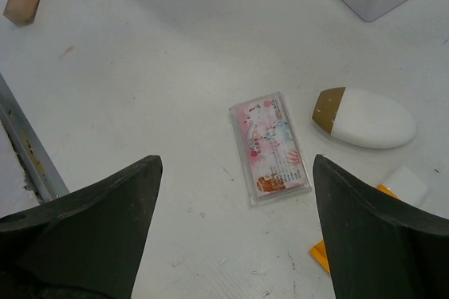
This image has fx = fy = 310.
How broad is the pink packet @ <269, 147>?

6.6 centimeters or so.

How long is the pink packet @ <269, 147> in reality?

Around 11.4 centimeters, longest side.

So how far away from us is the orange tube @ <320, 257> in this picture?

It's about 28.3 centimeters away.

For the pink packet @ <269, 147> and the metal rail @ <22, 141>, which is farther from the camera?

The metal rail, I'd say.

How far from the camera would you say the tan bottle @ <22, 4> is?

Close to 53.3 centimeters.

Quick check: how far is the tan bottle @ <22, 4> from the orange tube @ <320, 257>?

Somewhere around 61.8 centimeters.

